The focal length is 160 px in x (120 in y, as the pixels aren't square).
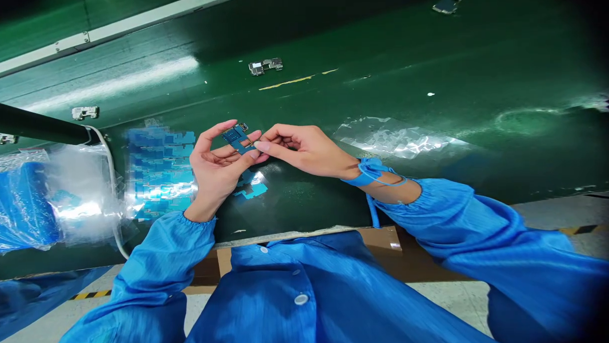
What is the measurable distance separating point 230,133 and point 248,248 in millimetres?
379

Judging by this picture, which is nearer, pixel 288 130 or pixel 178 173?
pixel 288 130

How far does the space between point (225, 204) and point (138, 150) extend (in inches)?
9.67

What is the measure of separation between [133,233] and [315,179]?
38.3 cm

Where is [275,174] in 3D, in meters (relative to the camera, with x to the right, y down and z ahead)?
(-0.055, 0.007, 0.296)

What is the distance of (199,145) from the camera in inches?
6.97

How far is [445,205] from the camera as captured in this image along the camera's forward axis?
0.269 meters

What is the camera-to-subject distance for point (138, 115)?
245 millimetres

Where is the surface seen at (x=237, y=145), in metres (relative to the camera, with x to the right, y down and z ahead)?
(-0.090, -0.049, 0.198)

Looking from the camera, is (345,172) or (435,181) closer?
(345,172)

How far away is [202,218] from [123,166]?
24.9 centimetres

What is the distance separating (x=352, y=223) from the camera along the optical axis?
1.052ft

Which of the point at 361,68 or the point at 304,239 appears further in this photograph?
the point at 304,239

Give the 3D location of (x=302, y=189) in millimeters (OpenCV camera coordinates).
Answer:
(-5, 43, 306)

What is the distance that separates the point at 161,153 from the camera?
24.9cm

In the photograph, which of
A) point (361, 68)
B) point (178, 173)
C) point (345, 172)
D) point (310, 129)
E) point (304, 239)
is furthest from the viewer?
point (304, 239)

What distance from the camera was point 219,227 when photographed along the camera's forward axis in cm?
27.5

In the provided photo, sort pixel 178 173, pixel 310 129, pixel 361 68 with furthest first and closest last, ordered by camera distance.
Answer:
pixel 361 68 > pixel 178 173 > pixel 310 129

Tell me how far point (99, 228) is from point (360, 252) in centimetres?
60.7

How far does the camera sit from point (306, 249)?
1.135ft

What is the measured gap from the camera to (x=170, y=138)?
255 millimetres

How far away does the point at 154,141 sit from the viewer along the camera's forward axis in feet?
0.805

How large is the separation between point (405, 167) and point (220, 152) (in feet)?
1.052
